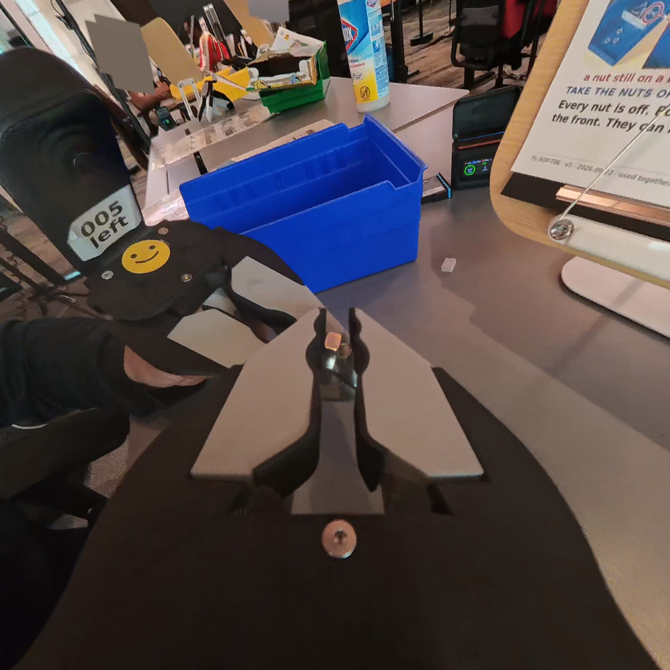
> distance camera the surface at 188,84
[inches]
~59.3 inches
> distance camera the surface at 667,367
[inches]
~7.7 inches
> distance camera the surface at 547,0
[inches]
~67.6 inches
